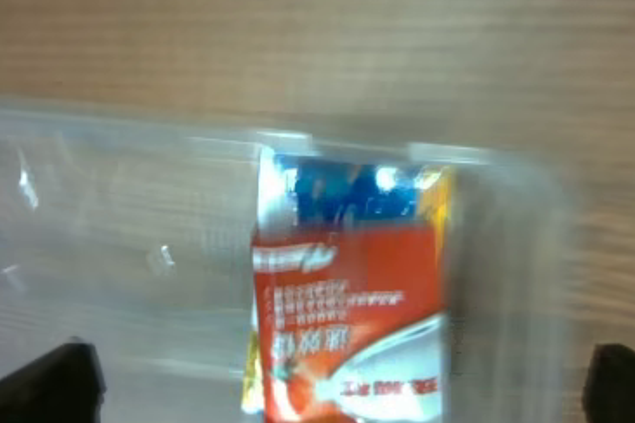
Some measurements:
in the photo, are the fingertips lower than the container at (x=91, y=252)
Yes.
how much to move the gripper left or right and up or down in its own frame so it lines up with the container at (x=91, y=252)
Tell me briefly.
You'd move 4.9 inches left and 3.3 inches down.
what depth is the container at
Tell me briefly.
The camera is 11.2 inches from the container.
